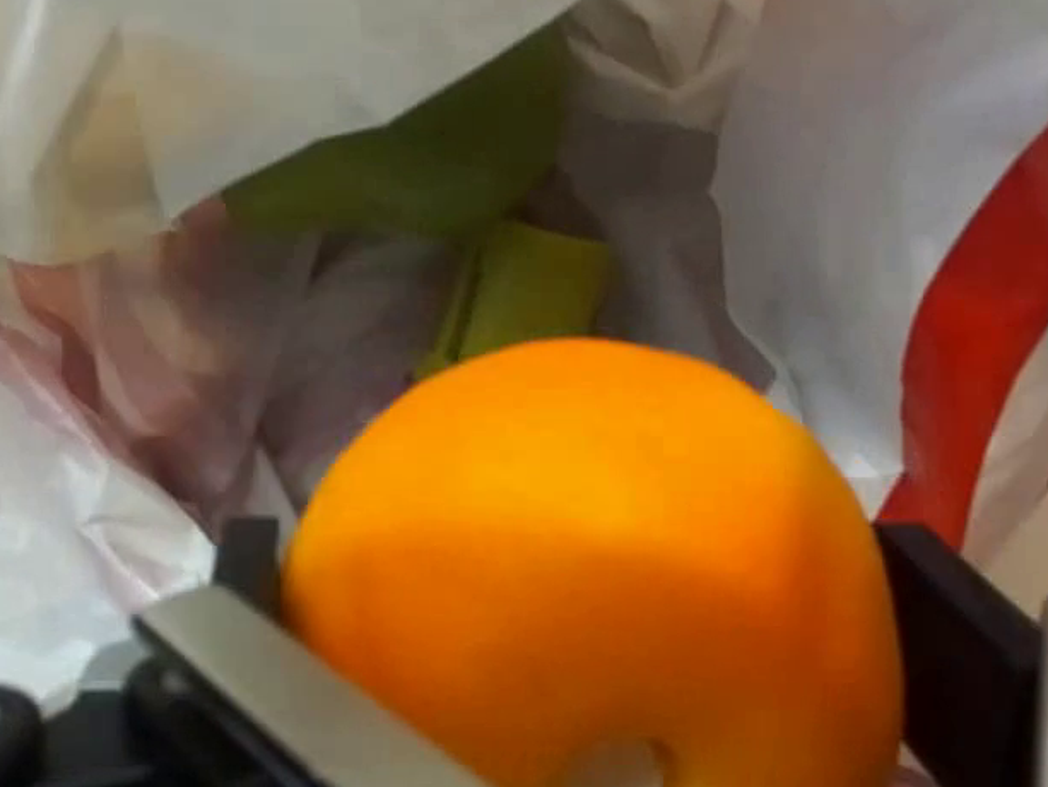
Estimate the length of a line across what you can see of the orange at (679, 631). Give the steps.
Actual size ≈ 6.9 cm
Opposite edges: (384, 412), (885, 784)
Size in the image = √((885 - 384)² + (784 - 412)²) = 624 px
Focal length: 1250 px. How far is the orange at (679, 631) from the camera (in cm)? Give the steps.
Depth = focal length · actual size / size in the image = 1250 · 6.9 / 624 = 13.8 cm
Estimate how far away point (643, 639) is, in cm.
12.9
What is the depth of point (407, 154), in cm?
29.0
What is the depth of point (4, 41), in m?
0.253
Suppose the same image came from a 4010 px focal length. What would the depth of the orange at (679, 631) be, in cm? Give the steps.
Depth = focal length · actual size / size in the image = 4010 · 6.9 / 624 = 44.3 cm
